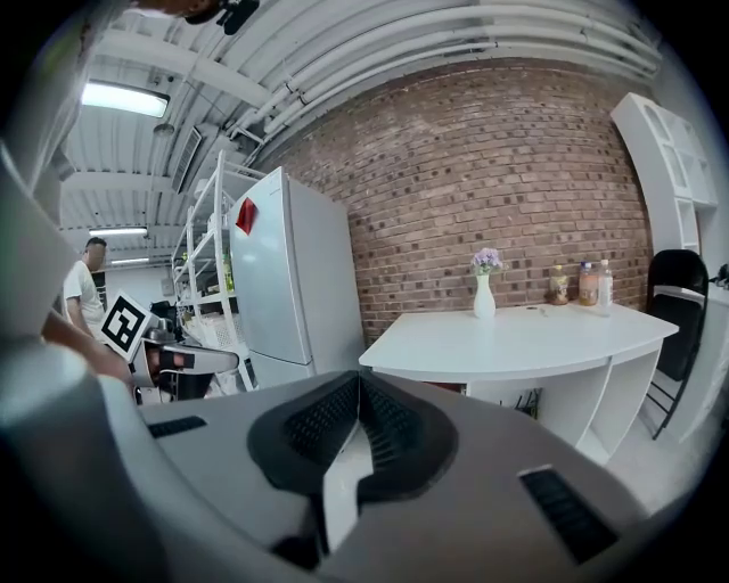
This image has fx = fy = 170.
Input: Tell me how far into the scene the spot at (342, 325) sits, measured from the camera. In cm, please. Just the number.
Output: 94.8
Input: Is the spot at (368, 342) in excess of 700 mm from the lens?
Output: Yes
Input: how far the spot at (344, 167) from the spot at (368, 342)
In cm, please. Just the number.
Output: 132.0
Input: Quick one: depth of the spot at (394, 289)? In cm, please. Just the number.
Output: 108.9
